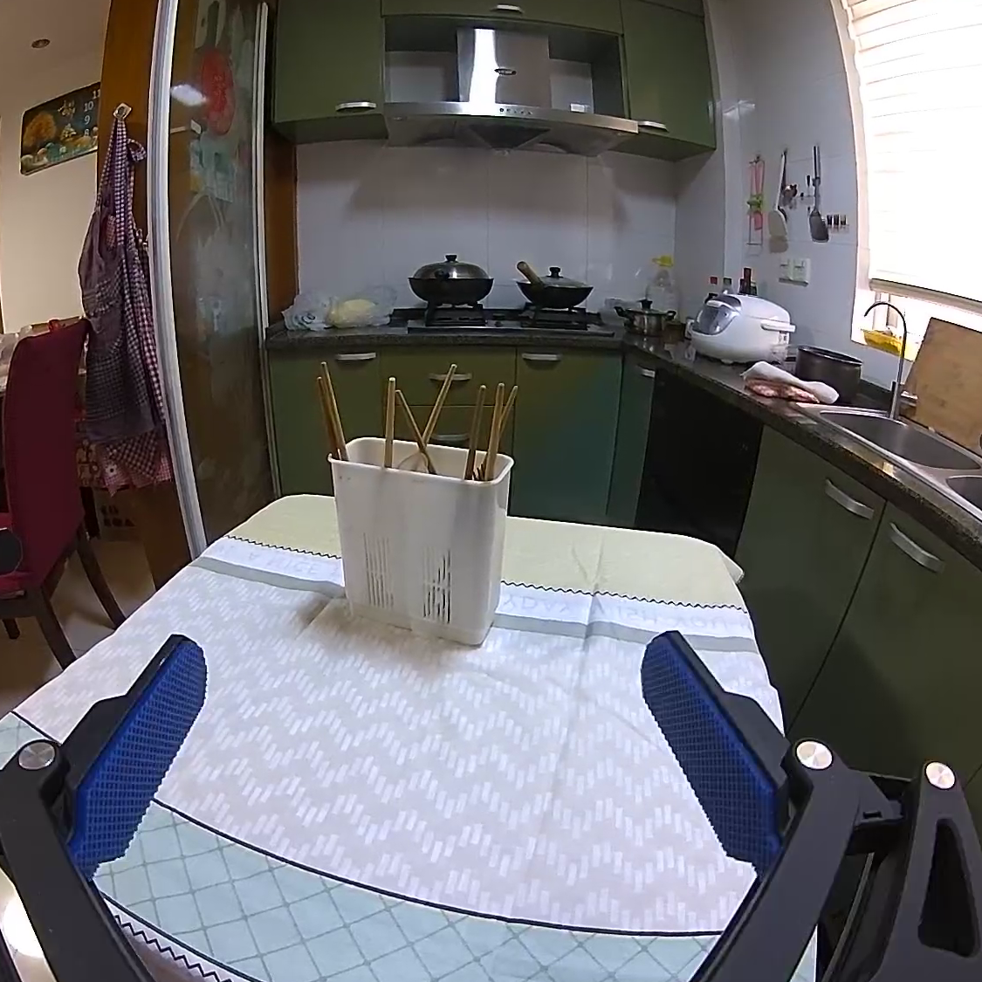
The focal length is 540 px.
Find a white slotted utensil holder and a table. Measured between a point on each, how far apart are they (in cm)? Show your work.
White slotted utensil holder: at (422, 533), depth ≈ 42.4 cm
Table: at (422, 756), depth ≈ 34.5 cm
Gap in the image plane ≈ 15.2 cm
Depth gap = 42.4 - 34.5 = 7.9 cm
Total distance = √(gap in the image plane² + depth gap²) = √(15.2² + 7.9²) = 17.1 cm
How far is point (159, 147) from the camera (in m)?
0.890
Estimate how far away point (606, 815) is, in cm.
28.8
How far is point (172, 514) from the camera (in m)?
1.463
